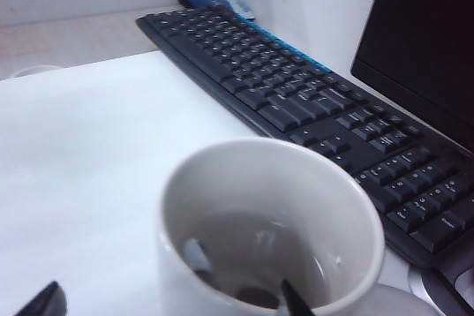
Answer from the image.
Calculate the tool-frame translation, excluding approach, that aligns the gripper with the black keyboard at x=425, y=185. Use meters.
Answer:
0.168 to the right / 0.112 down
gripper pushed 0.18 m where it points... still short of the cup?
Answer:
No.
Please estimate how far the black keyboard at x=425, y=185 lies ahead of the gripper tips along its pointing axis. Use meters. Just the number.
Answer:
0.178
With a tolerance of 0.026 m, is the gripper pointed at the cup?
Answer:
No.
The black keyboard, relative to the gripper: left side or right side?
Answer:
right
